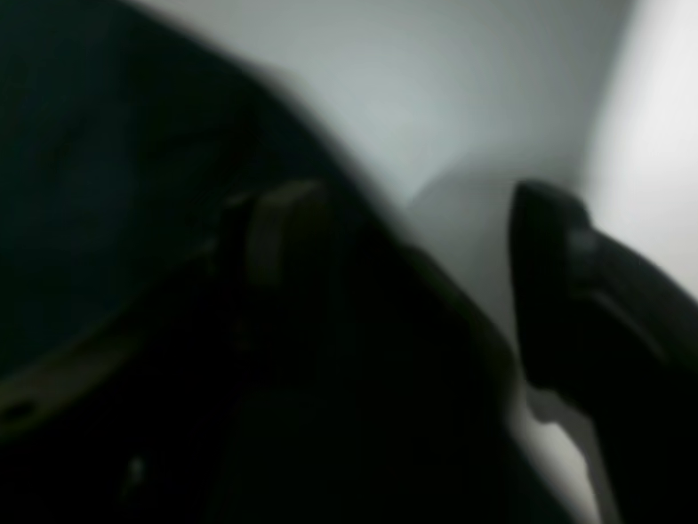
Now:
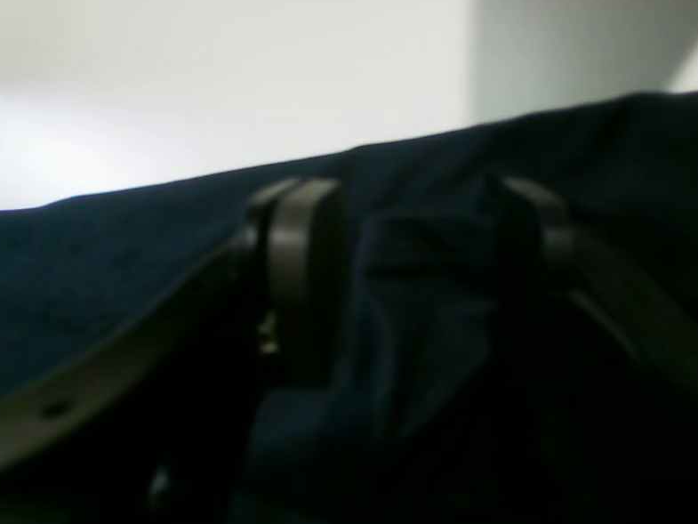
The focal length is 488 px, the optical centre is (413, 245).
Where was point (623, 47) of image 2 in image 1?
out of view
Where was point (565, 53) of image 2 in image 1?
out of view
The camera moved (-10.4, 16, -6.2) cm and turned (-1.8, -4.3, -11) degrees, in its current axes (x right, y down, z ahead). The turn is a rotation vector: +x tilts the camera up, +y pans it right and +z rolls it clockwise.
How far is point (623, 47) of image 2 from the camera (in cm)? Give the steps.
Same point in image 1: out of view, so can't triangulate
Estimated depth ≈ 18.6 cm
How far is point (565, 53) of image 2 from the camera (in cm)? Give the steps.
Same point in image 1: out of view, so can't triangulate
Estimated depth ≈ 19.6 cm
